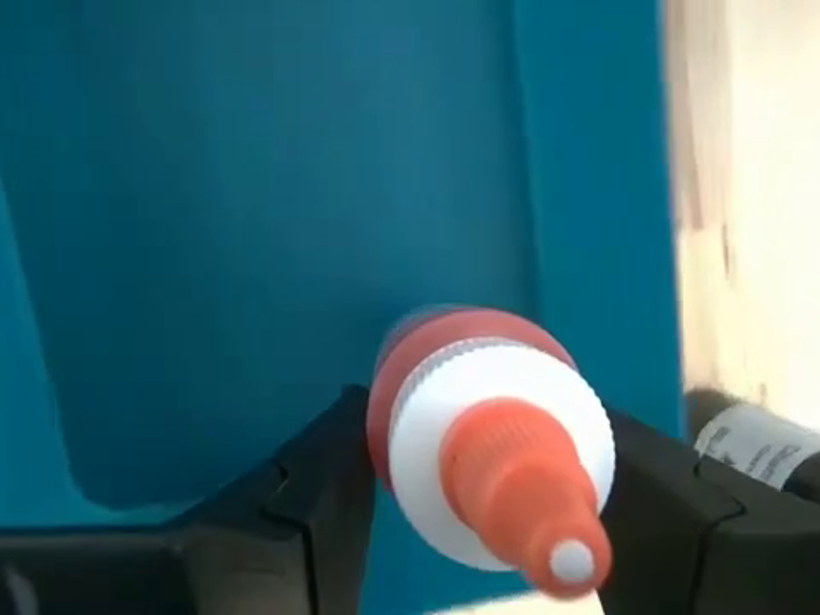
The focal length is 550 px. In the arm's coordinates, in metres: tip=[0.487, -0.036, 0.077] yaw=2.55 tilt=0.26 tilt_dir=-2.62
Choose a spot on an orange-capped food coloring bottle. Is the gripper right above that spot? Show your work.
Orange-capped food coloring bottle: at (491, 443)
Spot straight below the gripper: (465, 404)
Gap right in the image ≈ -0.006 m, after correcting for the viewing angle (in raw pixels, the point is right of the landing spot)
Gap up in the image ≈ 0.008 m, after correcting for the viewing angle (in raw pixels, the point is below the landing spot)
Image right, in the arm's axes = (cos(yaw), sin(yaw)) = (cos(2.55), sin(2.55)) = (-0.830, 0.558)
Image up, in the arm's axes = (-sin(yaw), cos(yaw)) = (-0.558, -0.830)
Move = gap right * image right + gap up * image up = -0.006 * (-0.830, 0.558) + 0.008 * (-0.558, -0.830) = (0.001, -0.010) m
New position = tip + move = (0.487, -0.036) + (0.001, -0.010) = (0.488, -0.046) m
Length of the move = sqrt(0.001^2 + (-0.010)^2) = 0.010 m
Lined up (within 0.02 m)? 0.010 < 0.02, so yes
